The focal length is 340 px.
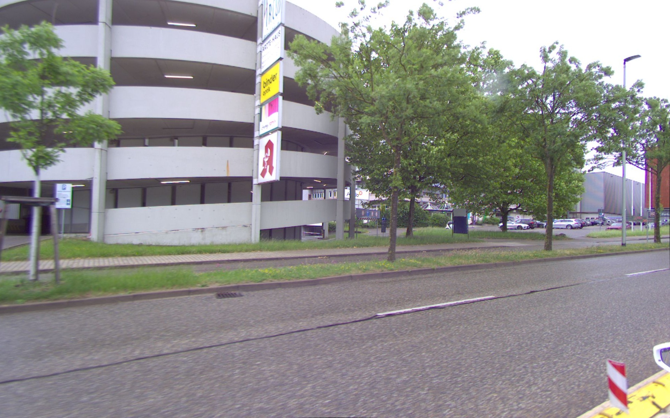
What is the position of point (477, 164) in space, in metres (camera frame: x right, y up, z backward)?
(8.61, 2.76, -21.08)

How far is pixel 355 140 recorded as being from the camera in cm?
2676

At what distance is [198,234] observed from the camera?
17.6 metres

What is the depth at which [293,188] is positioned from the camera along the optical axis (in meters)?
28.0

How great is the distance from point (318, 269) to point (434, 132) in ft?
19.6

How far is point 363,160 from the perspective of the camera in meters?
24.3

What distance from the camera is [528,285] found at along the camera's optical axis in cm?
789

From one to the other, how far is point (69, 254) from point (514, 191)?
30.3 metres

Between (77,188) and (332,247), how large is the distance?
16.4 m

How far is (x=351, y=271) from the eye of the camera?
364 inches

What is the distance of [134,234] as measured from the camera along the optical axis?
16.7m

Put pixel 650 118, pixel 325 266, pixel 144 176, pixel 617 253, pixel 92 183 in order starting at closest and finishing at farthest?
pixel 325 266
pixel 617 253
pixel 144 176
pixel 92 183
pixel 650 118

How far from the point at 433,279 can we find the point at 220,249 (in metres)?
10.2

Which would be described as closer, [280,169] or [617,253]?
[617,253]

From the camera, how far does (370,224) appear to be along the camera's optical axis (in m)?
59.6

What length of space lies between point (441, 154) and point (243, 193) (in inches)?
516

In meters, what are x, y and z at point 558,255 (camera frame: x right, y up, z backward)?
(9.22, -1.75, -14.34)

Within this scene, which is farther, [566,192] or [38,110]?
[566,192]

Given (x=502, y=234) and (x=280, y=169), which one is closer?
(x=280, y=169)

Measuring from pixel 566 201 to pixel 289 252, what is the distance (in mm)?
25034

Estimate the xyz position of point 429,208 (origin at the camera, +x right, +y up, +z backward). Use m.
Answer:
(17.53, 0.62, -65.92)

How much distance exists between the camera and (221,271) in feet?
28.5

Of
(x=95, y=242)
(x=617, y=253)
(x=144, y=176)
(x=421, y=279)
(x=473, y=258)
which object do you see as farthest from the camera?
(x=144, y=176)
